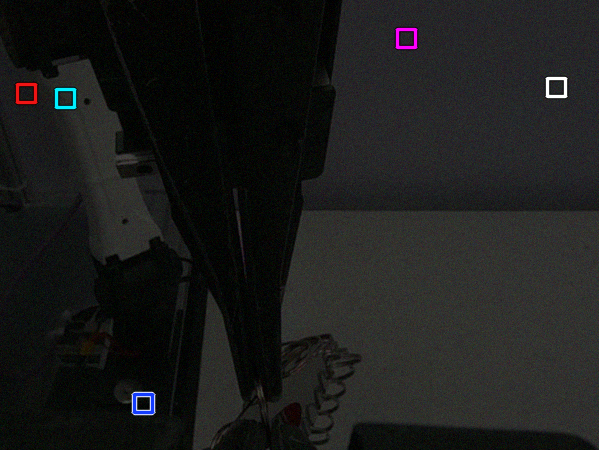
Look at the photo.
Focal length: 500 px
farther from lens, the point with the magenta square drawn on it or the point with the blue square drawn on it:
The point with the magenta square drawn on it
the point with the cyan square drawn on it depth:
427 mm
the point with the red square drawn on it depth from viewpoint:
661 mm
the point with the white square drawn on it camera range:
740 mm
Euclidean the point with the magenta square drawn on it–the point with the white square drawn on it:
242 mm
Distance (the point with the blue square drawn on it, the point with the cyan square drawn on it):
309 mm
